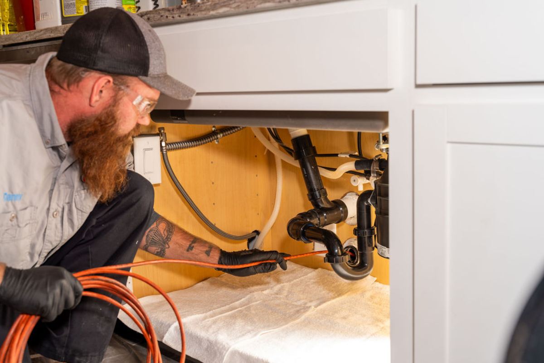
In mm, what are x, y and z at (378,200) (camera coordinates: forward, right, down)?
(928, 182, 33)

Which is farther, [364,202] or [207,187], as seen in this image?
[207,187]

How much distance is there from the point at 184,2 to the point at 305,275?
867 mm

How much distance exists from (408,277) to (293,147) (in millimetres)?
784

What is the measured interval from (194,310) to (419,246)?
2.71 ft

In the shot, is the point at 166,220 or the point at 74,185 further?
the point at 166,220

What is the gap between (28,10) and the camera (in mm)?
1494

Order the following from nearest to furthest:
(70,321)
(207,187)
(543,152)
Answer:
1. (543,152)
2. (70,321)
3. (207,187)

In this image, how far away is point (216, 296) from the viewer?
5.03 ft

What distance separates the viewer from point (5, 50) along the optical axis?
1.37 m

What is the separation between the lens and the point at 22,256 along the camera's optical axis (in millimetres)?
936

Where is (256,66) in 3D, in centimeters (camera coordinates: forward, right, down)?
(89, -2, -19)

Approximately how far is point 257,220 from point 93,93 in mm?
993

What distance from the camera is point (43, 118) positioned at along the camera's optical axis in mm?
909

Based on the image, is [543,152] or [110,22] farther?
[110,22]

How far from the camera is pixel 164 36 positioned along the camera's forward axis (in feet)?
3.41

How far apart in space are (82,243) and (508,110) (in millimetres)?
846

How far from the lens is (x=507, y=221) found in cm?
67

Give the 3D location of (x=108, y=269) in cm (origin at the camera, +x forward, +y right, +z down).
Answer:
(93, -28, 15)

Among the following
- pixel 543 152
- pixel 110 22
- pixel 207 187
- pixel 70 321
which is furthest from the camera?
pixel 207 187

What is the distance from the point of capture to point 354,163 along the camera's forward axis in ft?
4.10

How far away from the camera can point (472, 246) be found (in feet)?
2.30

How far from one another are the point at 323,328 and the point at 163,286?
551mm
